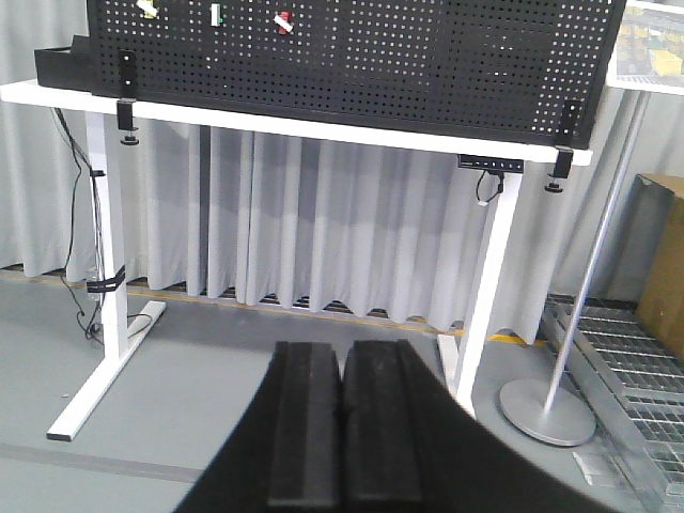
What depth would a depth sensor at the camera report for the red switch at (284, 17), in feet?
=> Looks like 3.2 ft.
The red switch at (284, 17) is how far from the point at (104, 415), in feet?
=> That's roughly 3.7 ft.
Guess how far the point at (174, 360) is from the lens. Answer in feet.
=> Estimated at 5.5 ft.
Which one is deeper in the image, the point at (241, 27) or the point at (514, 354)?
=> The point at (514, 354) is further away.
